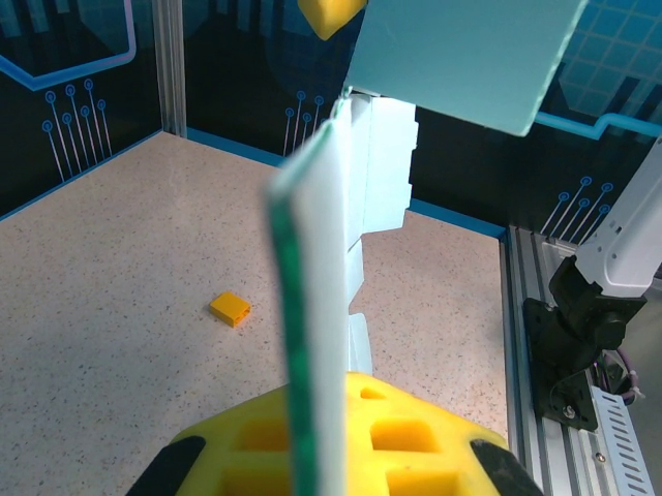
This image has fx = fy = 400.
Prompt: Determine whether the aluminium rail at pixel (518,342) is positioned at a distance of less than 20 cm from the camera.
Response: No

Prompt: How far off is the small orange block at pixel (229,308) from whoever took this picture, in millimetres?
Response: That's 487 mm.

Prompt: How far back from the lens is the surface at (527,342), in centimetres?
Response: Roughly 54.4 cm from the viewpoint.

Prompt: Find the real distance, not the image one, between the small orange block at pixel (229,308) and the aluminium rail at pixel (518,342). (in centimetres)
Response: Estimated: 38.5 cm.

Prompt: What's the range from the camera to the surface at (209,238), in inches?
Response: Its depth is about 23.6 in.

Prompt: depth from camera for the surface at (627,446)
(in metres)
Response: The camera is 0.448 m from the surface at (627,446).

